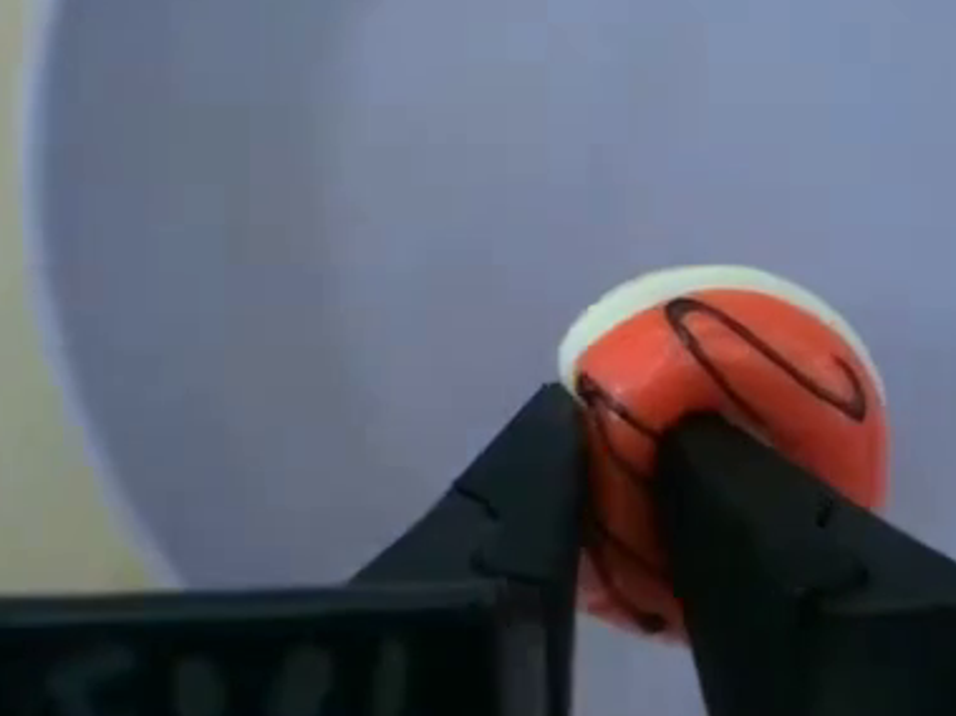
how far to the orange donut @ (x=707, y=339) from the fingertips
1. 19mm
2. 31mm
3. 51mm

1

